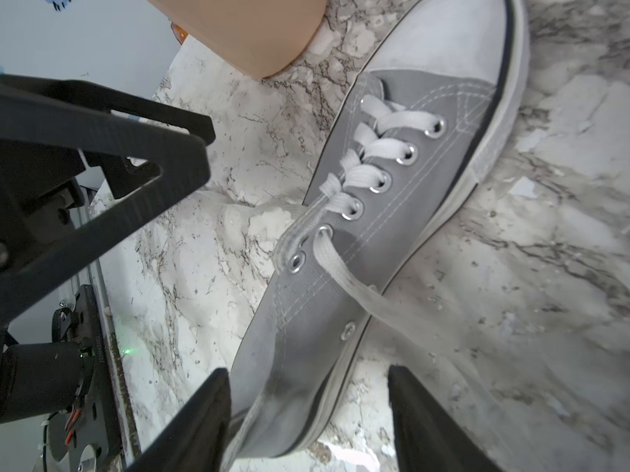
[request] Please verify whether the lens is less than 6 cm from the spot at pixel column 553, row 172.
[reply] No
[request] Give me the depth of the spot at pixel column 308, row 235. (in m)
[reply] 0.113 m
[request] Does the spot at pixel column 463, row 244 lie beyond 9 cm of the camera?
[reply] Yes
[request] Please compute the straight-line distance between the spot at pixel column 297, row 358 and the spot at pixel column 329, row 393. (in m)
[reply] 0.036 m
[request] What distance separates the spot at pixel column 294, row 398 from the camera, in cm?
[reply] 11.6 cm
